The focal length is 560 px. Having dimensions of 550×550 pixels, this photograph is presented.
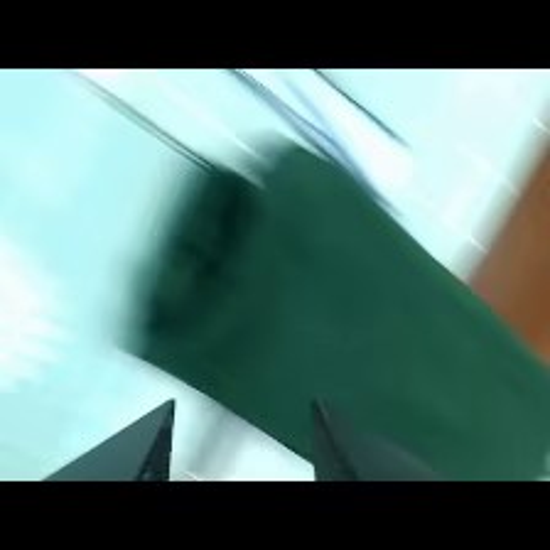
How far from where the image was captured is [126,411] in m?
0.44

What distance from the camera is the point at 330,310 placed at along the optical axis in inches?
17.42

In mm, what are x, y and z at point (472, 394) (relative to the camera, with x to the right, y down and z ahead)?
(195, 73, 470)

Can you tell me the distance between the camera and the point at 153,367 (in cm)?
44.3

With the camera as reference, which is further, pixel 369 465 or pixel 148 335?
pixel 148 335

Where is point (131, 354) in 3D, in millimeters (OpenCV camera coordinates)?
(-84, 37, 439)

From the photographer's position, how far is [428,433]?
1.535ft

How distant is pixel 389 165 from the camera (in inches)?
17.61

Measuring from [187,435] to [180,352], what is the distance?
69 mm

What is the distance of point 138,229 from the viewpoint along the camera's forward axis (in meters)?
0.43

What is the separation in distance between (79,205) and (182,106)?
107 mm

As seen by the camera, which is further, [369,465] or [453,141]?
[453,141]

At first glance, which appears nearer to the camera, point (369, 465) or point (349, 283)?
point (369, 465)

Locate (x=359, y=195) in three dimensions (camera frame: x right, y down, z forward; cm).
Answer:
(9.5, -8.8, 44.2)

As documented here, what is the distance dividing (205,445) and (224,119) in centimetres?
25.7

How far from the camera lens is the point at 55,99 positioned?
0.41 meters

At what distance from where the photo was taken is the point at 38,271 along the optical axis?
1.397 ft

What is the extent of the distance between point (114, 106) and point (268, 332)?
206mm

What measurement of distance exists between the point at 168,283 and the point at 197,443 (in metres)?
0.13

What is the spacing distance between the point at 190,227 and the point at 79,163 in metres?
0.09

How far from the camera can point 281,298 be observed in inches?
17.26
